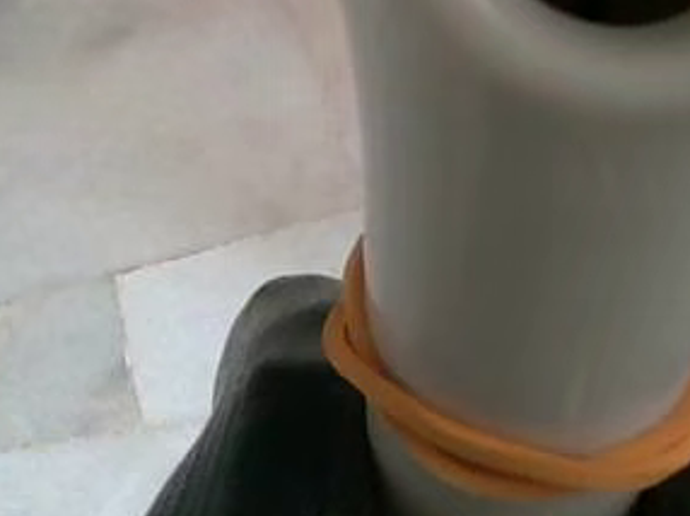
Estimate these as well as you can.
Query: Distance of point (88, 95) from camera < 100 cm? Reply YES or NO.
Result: YES
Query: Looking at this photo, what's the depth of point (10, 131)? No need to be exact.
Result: 70 cm
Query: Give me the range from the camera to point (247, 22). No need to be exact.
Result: 65 cm
